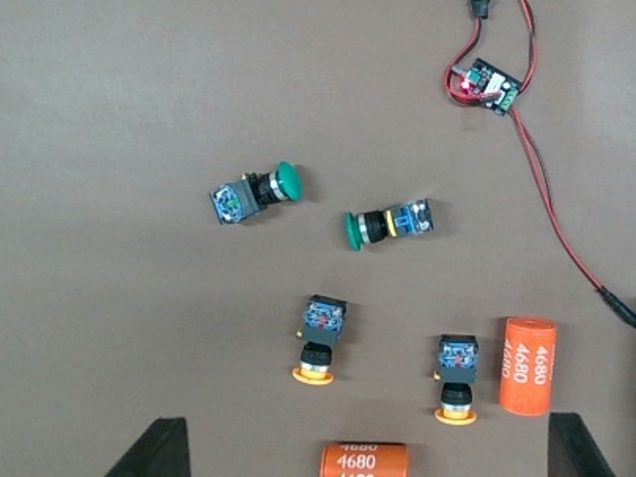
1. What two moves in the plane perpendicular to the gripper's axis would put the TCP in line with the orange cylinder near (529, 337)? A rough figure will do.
right: 12 cm and down: 9 cm
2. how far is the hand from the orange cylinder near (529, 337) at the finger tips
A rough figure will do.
40 cm
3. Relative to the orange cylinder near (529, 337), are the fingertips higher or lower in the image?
lower
